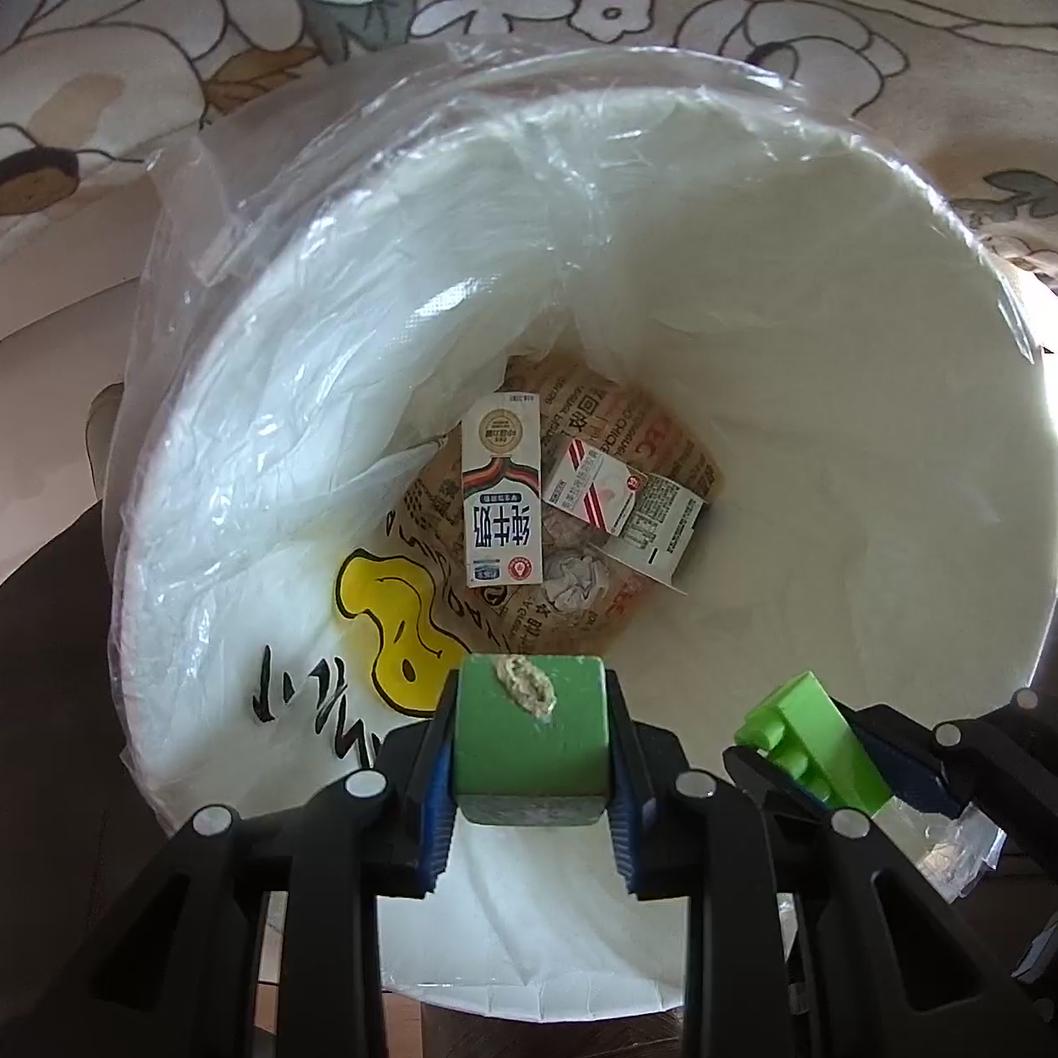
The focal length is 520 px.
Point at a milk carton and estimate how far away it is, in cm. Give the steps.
Position in the image: (500, 494)
Edges: (462, 490), (541, 489)
Size in the image = √((541 - 462)² + (490 - 489)²) = 79 px
Real size ≈ 4.8 cm
Distance = focal length · real size / size in the image = 520 · 4.8 / 79 = 31.6 cm
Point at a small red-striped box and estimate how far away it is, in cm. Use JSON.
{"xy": [619, 499], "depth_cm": 32.5}
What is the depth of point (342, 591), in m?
0.196
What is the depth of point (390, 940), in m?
0.115
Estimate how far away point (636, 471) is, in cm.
32.4
